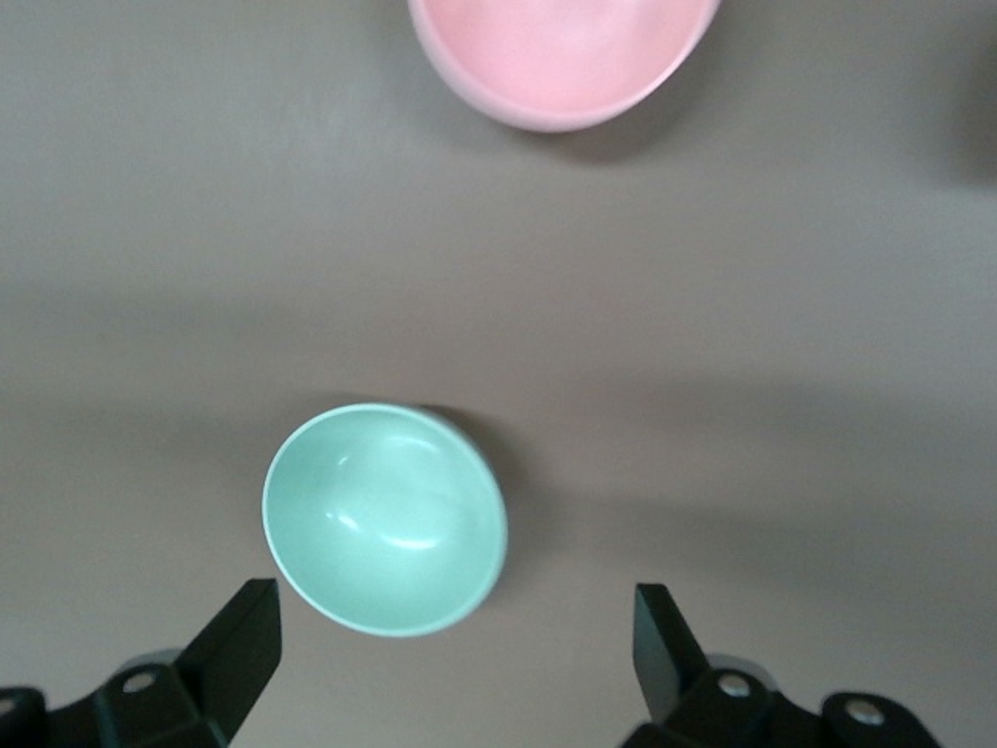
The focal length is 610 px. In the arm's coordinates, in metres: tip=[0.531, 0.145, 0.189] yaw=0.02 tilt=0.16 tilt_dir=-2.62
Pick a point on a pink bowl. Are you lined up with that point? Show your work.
Pink bowl: at (549, 66)
Spot straight below the gripper: (526, 414)
Gap right in the image ≈ 0.014 m
Gap up in the image ≈ 0.185 m
Image right, in the arm's axes = (cos(yaw), sin(yaw)) = (cos(0.02), sin(0.02)) = (1.000, 0.020)
Image up, in the arm's axes = (-sin(yaw), cos(yaw)) = (-0.020, 1.000)
Move = gap right × image right + gap up × image up = 0.014 × (1.000, 0.020) + 0.185 × (-0.020, 1.000) = (0.010, 0.185) m
New position = tip + move = (0.531, 0.145) + (0.010, 0.185) = (0.541, 0.330) m
Length of the move = √(0.010² + 0.185²) = 0.185 m
Lined up (within 0.02 m)? 0.185 ≥ 0.02, so no
